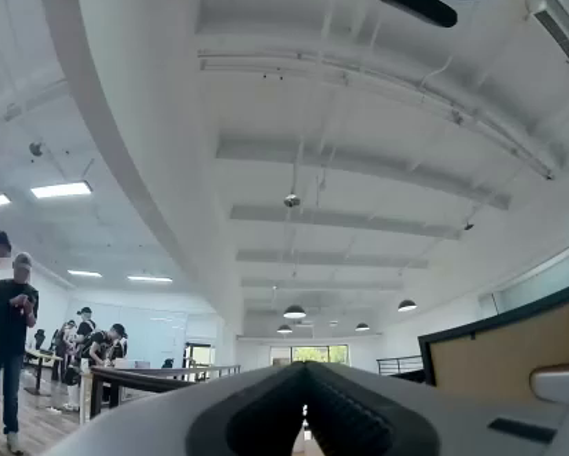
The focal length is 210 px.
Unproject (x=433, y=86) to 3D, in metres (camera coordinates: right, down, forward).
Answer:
(1.465, -1.502, 1.659)

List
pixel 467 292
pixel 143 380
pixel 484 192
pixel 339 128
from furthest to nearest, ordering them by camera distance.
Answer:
pixel 467 292 → pixel 484 192 → pixel 339 128 → pixel 143 380

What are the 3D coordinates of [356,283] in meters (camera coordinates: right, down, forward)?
(1.997, 1.514, 5.438)

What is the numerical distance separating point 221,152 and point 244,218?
4.316 feet

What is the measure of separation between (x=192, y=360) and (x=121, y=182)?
14.817ft

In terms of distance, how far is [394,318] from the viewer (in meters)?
5.287

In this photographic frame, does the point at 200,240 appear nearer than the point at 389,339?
Yes

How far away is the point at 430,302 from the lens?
4.581 metres

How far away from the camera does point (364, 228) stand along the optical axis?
3851 mm

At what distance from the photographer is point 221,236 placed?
3582 mm

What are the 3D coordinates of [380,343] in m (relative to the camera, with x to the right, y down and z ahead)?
(2.905, 3.442, 5.269)

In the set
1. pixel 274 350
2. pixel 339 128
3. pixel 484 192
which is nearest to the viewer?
pixel 339 128

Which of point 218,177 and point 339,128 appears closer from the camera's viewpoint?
point 339,128

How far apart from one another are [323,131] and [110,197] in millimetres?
3638

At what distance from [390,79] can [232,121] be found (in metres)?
1.767

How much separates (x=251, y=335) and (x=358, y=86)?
5.910 m

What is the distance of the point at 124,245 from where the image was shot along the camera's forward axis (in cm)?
441.7

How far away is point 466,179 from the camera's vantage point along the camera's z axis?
284.4cm

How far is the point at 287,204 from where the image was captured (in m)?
2.453

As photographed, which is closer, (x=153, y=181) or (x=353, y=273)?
(x=153, y=181)

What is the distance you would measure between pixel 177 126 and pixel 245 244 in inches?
121.24

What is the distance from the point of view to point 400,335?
16.574ft

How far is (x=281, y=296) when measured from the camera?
5.705m
